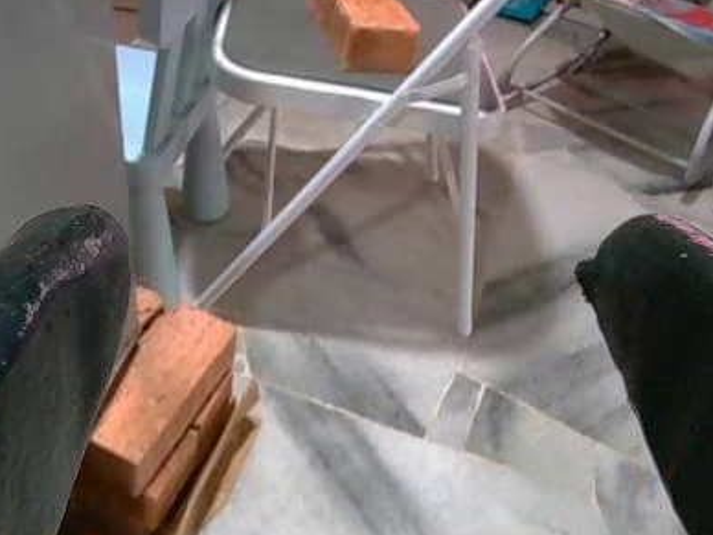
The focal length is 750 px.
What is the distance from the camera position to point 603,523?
3.240 feet

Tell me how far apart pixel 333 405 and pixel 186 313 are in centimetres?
28.3

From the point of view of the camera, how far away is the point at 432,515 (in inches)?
37.57

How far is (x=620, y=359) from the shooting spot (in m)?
0.101

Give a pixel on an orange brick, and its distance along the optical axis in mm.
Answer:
(362, 17), 907 mm

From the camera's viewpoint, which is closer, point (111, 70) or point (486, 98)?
point (111, 70)

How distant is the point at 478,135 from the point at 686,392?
0.883m

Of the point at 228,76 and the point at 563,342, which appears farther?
the point at 563,342

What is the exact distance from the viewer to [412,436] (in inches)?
40.62

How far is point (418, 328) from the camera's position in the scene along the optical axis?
1178 millimetres

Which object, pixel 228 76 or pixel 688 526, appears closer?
pixel 688 526

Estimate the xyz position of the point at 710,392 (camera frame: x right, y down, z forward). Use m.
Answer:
(0.037, 0.013, 0.081)

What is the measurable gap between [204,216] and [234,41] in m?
0.393

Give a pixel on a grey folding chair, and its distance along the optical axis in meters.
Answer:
[269,32], 0.960 meters

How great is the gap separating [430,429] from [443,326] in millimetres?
196

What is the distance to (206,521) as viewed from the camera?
0.902 metres

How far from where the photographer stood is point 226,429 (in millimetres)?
898

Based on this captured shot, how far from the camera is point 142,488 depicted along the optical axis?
2.490 feet

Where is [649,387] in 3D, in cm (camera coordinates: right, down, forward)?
(3.5, 1.4, 9.4)
